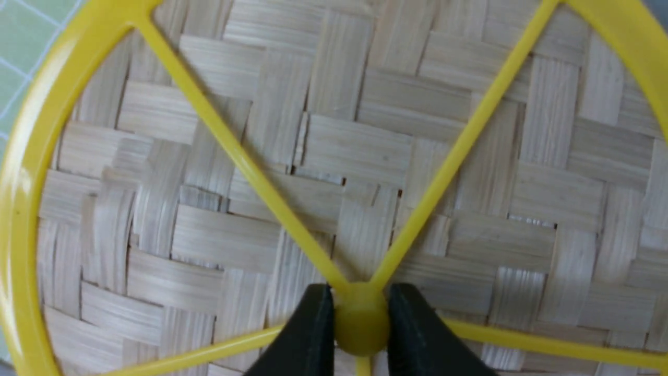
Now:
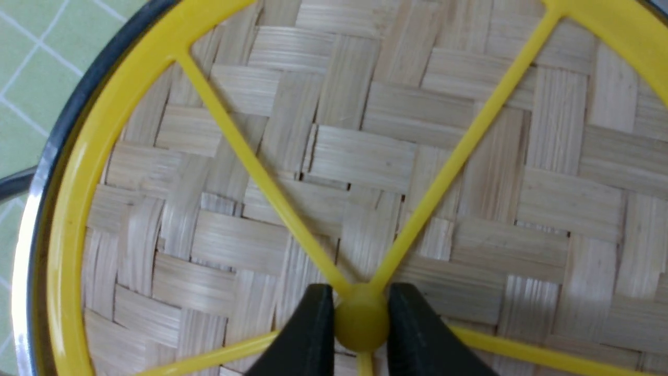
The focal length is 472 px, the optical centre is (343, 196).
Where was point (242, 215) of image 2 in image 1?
[228, 211]
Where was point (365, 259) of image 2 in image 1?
moved
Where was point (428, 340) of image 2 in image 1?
on the gripper
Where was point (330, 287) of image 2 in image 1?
on the gripper
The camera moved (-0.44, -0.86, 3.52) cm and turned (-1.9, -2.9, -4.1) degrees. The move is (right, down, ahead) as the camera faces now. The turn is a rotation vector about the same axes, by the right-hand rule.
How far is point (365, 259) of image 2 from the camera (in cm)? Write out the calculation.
In image 1: it moved, so can't triangulate
Estimated depth ≈ 11.9 cm
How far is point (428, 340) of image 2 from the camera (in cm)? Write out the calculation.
In image 1: it moves with the camera, so can't triangulate
Estimated depth ≈ 8.7 cm
